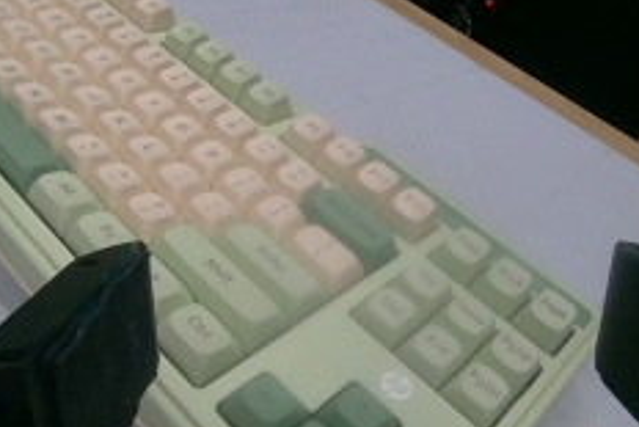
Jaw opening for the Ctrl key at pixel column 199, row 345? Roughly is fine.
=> Approx. 2 centimeters.
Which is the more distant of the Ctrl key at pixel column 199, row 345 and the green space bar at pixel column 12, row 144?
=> The green space bar.
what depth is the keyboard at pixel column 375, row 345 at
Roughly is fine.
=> Approx. 19 centimeters.
